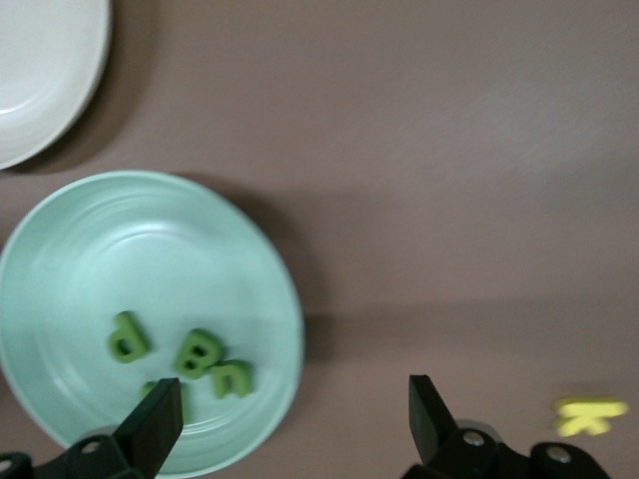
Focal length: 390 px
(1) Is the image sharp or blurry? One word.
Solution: Blurry
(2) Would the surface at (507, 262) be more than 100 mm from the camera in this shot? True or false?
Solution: True.
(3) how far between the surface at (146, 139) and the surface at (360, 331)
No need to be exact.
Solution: 184 mm.
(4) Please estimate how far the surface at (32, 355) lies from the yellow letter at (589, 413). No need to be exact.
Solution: 357 mm.
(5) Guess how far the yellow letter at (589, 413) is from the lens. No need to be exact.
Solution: 234 mm.
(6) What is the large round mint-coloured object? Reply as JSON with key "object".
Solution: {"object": "plate"}
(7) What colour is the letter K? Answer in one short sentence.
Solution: The letter K is yellow.
